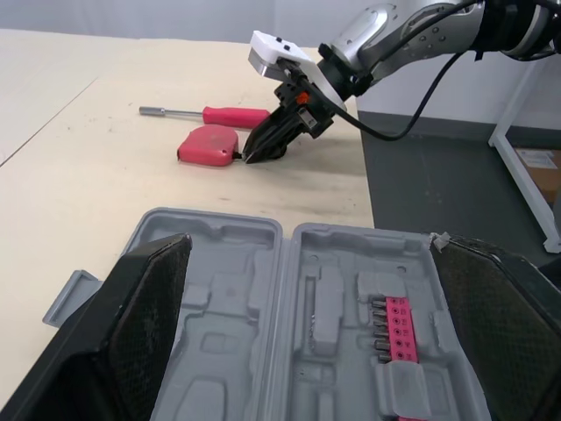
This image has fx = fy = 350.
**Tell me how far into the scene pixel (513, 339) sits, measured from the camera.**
0.067 metres

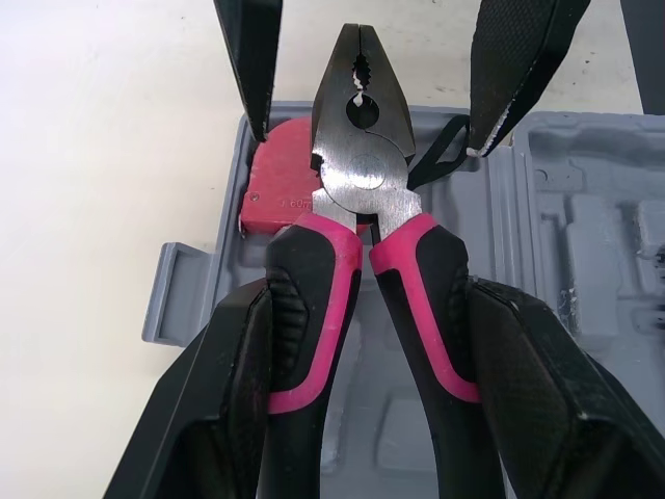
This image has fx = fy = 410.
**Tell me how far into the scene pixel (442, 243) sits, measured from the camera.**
0.086 metres

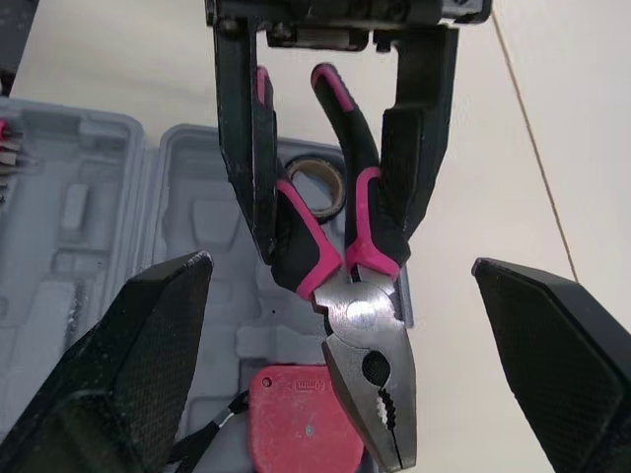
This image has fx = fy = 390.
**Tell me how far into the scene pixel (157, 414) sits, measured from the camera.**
0.067 metres

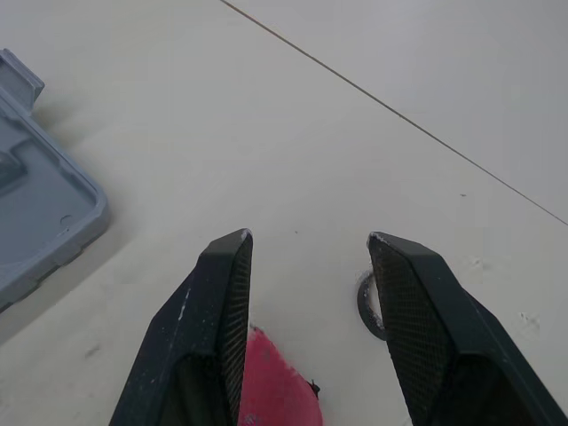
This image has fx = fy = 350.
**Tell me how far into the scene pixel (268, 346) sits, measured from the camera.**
0.159 metres

